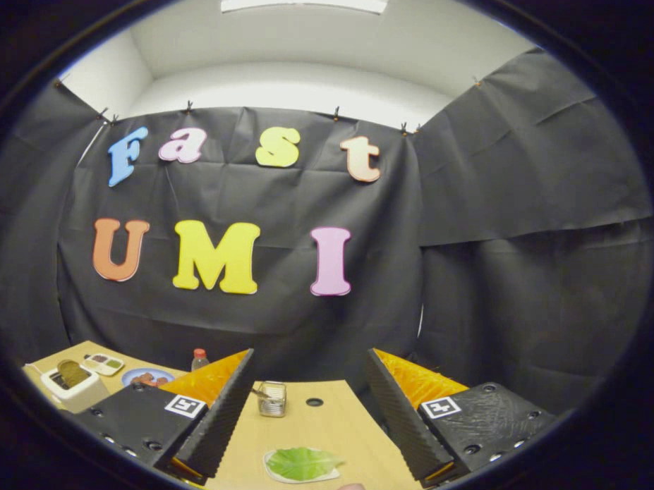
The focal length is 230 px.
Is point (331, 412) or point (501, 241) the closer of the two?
point (331, 412)

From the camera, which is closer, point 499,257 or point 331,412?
point 331,412

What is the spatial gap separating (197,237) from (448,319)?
3.520ft

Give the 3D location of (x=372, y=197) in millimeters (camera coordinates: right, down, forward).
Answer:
(200, -240, 959)

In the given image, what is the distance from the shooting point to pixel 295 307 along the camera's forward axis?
852 mm

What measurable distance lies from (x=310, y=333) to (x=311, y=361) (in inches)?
6.11

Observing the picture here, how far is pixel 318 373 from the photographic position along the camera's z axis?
0.852 metres

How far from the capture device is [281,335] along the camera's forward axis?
830 millimetres

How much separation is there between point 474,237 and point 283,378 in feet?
3.267

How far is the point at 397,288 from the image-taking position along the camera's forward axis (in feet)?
3.060

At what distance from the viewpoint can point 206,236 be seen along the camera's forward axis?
824 millimetres

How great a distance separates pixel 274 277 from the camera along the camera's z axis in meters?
0.869

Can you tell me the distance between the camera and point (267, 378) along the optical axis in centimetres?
78.2

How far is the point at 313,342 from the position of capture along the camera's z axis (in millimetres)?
863

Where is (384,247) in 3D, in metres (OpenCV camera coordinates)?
(0.248, 0.009, 0.957)

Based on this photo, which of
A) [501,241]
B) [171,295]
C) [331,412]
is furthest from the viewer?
[171,295]

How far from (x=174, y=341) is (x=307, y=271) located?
678 millimetres

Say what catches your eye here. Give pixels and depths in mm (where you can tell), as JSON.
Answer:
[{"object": "small metal holder", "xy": [272, 398], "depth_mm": 478}, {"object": "leafy greens", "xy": [302, 463]}, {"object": "white toaster", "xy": [76, 392]}, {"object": "wooden table", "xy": [310, 423]}, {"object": "red-capped bottle", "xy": [200, 359], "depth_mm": 455}, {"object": "square black-and-white marker", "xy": [185, 405]}]
